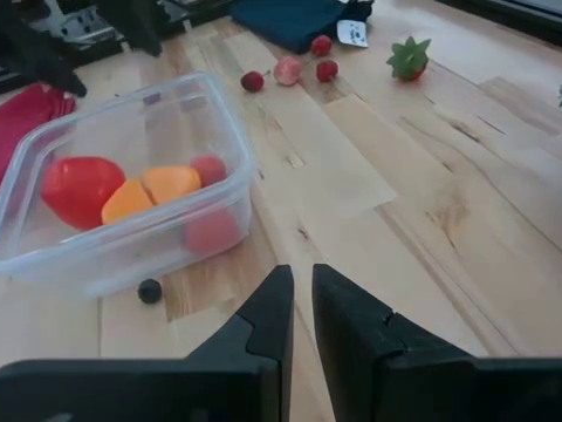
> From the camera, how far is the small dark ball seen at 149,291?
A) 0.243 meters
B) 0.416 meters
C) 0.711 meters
A) 0.243 meters
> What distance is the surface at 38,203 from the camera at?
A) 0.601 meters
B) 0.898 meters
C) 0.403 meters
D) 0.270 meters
D) 0.270 meters
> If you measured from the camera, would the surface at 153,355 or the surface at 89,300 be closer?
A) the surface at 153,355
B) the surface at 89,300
A) the surface at 153,355
